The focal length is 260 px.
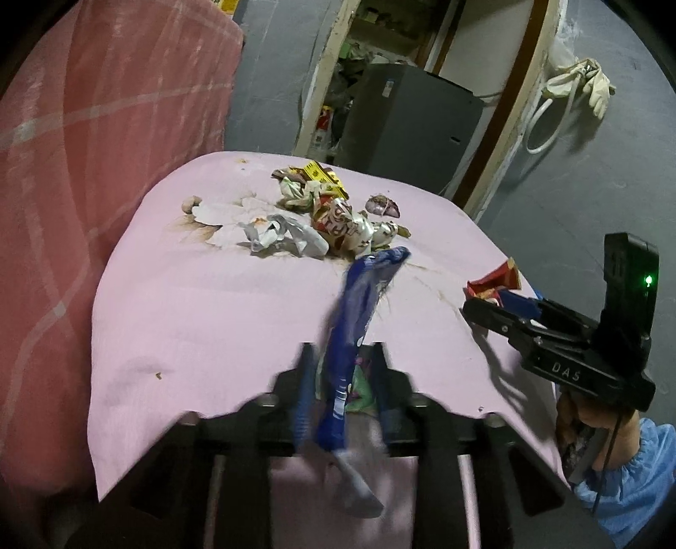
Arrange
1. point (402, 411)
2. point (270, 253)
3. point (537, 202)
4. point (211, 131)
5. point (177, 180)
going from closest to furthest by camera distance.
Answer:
point (402, 411) < point (270, 253) < point (177, 180) < point (211, 131) < point (537, 202)

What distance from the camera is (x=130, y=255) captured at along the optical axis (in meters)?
0.141

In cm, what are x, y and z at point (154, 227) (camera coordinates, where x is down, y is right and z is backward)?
(-4.6, -14.8, -16.5)

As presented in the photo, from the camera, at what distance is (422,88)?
84.3 cm

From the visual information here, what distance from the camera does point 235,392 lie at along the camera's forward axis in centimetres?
10.7

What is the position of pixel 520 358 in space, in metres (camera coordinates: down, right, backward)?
(0.065, 0.158, -0.180)

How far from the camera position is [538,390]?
160 millimetres

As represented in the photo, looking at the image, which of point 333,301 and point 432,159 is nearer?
point 333,301

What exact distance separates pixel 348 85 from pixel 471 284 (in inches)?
64.12

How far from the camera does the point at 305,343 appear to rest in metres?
0.117

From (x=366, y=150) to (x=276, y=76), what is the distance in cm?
69.4

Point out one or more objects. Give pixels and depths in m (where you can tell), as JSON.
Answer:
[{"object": "long crumpled blue foil wrapper", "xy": [359, 304], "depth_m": 0.123}, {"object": "pink cloth-covered table", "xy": [211, 304], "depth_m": 0.131}, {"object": "blue sleeve", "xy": [625, 477]}]

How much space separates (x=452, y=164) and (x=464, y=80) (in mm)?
639

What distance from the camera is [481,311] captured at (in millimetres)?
168

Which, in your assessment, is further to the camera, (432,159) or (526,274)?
(432,159)

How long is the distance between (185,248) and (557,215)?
1.037m

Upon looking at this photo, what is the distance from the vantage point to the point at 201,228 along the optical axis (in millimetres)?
173

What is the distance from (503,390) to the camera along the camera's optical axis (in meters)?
0.148
